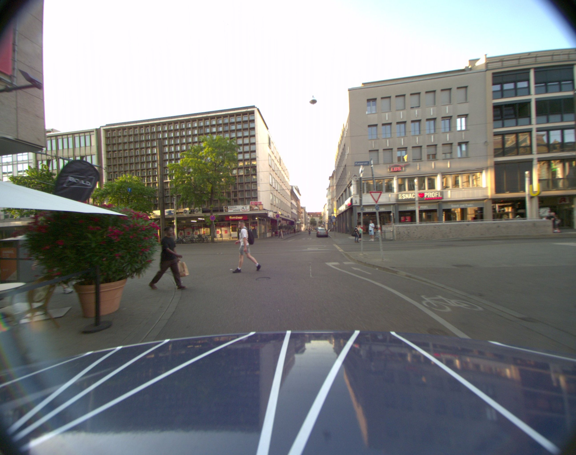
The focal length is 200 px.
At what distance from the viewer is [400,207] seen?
25.1 metres

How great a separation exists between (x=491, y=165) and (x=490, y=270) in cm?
2519

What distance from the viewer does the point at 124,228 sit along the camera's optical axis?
3.67 meters

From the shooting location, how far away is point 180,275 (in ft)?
18.1

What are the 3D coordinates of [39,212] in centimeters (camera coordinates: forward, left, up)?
(247, 306, 21)

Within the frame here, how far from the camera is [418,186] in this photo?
80.8ft

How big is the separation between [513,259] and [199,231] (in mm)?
30255

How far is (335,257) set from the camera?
10383 millimetres

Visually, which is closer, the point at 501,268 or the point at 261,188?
the point at 501,268

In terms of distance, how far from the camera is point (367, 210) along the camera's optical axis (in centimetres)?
2560

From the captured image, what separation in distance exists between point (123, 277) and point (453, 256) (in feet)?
37.4

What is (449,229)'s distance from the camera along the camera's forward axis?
1732cm

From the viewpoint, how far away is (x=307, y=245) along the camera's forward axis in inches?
723

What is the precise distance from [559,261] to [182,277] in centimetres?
1215

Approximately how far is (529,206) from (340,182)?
23.9 meters

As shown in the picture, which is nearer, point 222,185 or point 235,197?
point 222,185

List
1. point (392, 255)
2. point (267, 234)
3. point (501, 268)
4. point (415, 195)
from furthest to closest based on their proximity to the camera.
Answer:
point (267, 234) → point (415, 195) → point (392, 255) → point (501, 268)

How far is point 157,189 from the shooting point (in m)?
29.1

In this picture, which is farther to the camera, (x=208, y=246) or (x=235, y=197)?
(x=235, y=197)

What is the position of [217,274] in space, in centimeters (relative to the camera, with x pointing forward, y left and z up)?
(770, 273, -169)

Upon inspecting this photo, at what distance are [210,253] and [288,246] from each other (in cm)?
661

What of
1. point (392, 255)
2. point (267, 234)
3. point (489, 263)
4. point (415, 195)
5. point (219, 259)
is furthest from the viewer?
point (267, 234)

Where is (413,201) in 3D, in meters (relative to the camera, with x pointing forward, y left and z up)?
(24.45, -15.04, 3.45)
